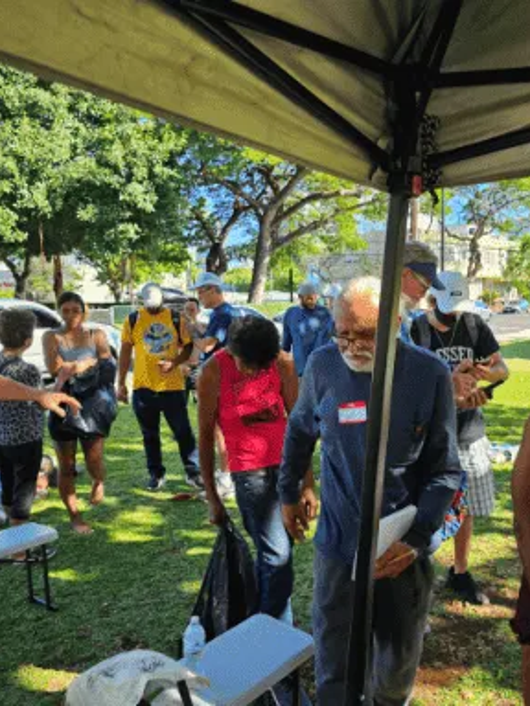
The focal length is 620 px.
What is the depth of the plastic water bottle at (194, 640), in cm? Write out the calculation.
Opposite edges: (193, 615), (193, 657)
Real span ≈ 15.2 cm
Apparent span = 657 − 615 = 42 px
Distance from the camera = focal length × real span ÷ apparent span = 620 × 15.2 ÷ 42 = 224.4 cm
